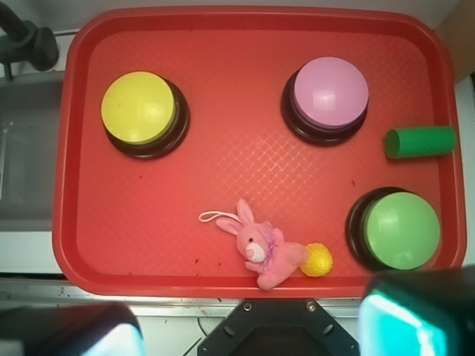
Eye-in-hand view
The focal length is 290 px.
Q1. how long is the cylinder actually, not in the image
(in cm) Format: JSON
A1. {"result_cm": 7.0}

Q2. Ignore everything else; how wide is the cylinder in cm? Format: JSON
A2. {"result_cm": 2.9}

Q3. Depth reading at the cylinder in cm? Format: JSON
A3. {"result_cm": 27.6}

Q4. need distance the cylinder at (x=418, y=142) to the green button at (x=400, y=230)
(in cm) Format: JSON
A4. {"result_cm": 9.0}

